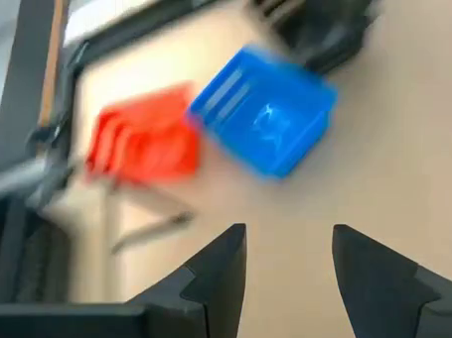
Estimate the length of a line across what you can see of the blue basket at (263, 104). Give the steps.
Actual size ~ 12.7 cm
Opposite edges: (229, 151), (299, 69)
Size in the image = sqrt((299 - 229)**2 + (151 - 69)**2) = 108 px
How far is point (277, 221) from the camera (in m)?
0.37
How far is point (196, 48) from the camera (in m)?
0.52
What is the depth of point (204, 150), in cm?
44.1
